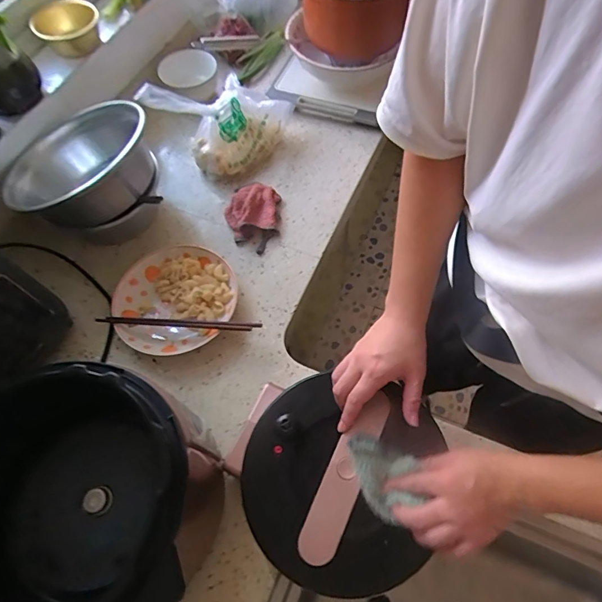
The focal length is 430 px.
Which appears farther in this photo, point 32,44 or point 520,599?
point 32,44

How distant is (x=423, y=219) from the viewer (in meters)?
0.484

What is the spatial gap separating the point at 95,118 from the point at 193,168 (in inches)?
7.14

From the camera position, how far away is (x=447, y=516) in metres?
0.444

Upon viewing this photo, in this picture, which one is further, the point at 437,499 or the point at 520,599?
the point at 520,599

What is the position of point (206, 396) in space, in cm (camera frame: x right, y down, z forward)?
(-14.1, 14.6, 65.8)

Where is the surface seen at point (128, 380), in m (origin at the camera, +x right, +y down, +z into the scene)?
(-0.185, 0.086, 0.476)

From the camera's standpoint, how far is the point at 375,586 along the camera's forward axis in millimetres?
471

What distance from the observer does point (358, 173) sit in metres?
0.836

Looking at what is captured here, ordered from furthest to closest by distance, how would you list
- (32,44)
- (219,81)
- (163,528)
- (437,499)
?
(219,81), (32,44), (437,499), (163,528)

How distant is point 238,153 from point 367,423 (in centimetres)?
56.1

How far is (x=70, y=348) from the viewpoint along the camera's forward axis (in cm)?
70.7

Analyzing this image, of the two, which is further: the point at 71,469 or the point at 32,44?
the point at 32,44

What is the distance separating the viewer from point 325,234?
78.1 cm

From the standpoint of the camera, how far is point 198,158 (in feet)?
2.706

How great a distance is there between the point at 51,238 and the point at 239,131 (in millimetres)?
383

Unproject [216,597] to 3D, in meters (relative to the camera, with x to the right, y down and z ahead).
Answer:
(-0.103, 0.370, 0.537)

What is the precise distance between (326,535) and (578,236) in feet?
1.331

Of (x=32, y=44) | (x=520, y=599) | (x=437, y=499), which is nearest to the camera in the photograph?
(x=437, y=499)

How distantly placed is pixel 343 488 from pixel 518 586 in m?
0.408

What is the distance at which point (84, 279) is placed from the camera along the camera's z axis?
75.8cm

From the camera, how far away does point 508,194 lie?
0.338 m

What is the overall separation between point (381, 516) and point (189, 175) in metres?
0.692
